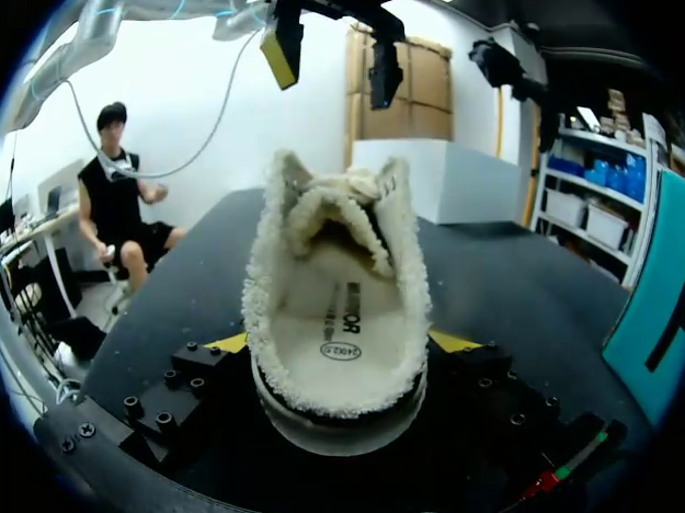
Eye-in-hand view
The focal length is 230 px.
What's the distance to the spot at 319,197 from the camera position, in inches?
4.9
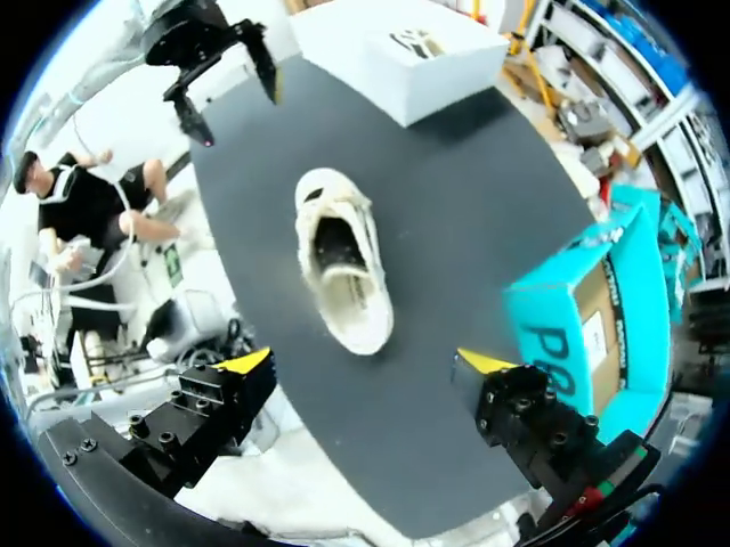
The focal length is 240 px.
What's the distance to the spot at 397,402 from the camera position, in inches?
12.5
